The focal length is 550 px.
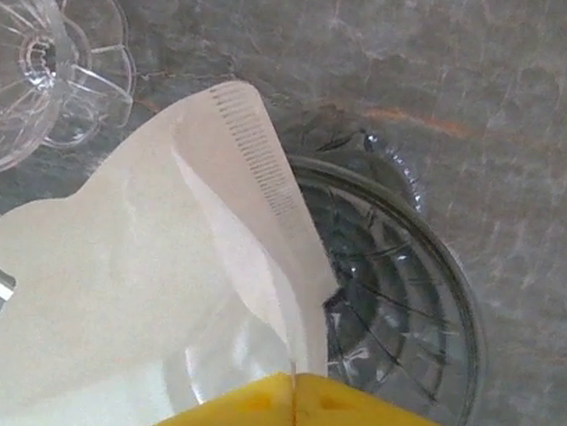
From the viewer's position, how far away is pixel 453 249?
0.298m

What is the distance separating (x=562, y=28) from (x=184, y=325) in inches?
9.95

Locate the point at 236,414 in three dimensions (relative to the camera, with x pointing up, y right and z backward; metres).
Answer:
(-0.028, -0.006, -0.076)

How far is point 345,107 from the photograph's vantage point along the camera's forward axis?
0.950 feet

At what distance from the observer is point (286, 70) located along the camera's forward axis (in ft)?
0.951

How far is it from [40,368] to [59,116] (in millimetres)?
245

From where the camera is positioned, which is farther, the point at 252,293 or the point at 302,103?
the point at 302,103

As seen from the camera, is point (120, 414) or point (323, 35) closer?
point (120, 414)

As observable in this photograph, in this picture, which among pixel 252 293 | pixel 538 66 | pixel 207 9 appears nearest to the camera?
pixel 252 293

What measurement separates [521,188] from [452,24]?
3.67 inches

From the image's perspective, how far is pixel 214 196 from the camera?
94 millimetres

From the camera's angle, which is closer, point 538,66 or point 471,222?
point 538,66

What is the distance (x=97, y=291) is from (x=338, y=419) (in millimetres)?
50

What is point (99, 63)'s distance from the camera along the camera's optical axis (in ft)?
1.005

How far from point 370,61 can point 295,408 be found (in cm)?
23.5

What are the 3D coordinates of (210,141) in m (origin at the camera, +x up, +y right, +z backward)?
(0.013, -0.013, -0.098)

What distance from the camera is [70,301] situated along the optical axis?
9.9 cm

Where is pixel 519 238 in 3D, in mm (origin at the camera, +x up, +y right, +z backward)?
(-14, 127, -291)

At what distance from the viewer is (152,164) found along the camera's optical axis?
9.3 centimetres

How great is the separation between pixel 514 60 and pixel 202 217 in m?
0.233

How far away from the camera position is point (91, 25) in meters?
0.302

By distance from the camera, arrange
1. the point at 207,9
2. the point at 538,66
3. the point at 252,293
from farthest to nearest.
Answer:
the point at 207,9, the point at 538,66, the point at 252,293

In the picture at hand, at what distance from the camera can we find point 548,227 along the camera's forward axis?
287 millimetres
